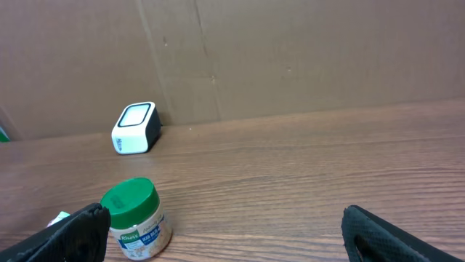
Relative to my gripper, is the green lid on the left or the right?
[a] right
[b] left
[b]
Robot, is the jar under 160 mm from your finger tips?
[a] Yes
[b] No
[b]
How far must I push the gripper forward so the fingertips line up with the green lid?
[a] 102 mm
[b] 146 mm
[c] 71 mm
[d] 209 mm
[b]
